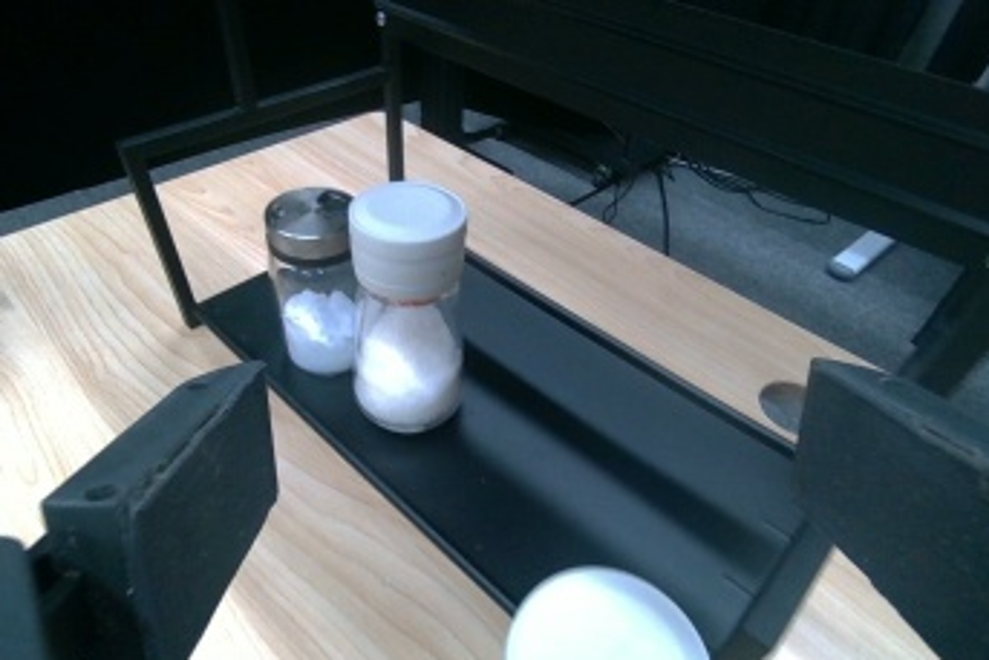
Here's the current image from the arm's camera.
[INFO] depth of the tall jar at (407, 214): 29 cm
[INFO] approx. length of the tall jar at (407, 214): 14 cm
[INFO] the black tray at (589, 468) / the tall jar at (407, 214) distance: 18 cm
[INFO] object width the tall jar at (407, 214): 5 cm
